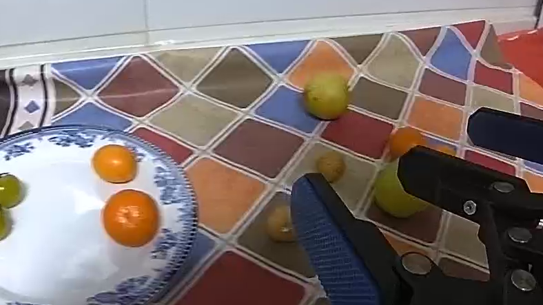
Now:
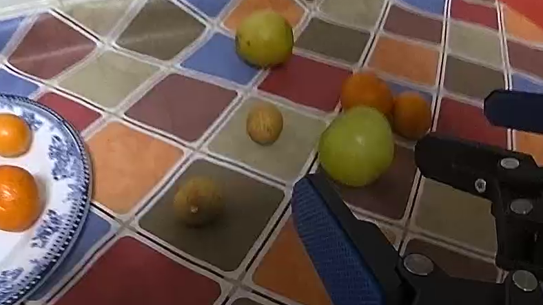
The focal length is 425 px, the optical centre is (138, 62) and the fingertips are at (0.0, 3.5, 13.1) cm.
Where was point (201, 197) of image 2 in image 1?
[291, 220]
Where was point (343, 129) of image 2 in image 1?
[390, 173]
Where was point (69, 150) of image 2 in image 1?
[175, 180]
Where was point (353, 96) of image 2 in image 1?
[399, 146]
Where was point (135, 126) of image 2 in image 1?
[223, 162]
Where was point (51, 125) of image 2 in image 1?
[153, 158]
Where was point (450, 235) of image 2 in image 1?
[467, 255]
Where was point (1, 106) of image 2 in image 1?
[103, 137]
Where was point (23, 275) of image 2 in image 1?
[149, 281]
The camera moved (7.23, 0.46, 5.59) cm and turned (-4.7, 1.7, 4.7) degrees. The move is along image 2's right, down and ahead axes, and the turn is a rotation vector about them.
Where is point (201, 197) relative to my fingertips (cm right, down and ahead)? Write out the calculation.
Match in image 1: (291, 220)
Lens distortion: too large to triangulate
Depth: about 22.5 cm
Right of the camera: about 3.5 cm
Down from the camera: about 7.5 cm
Offset = (right, down, depth) - fingertips = (3.5, 7.5, 22.5) - (0.0, 3.5, 13.1) = (3.5, 4.0, 9.4) cm
Would closing now pinch that exact spot? no
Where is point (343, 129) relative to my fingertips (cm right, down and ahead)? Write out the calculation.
Match in image 1: (390, 173)
Lens distortion: too large to triangulate
Depth: about 22.5 cm
Right of the camera: about 11.9 cm
Down from the camera: about 3.9 cm
Offset = (right, down, depth) - fingertips = (11.9, 3.9, 22.5) - (0.0, 3.5, 13.1) = (11.9, 0.4, 9.4) cm
Would closing now pinch that exact spot? no
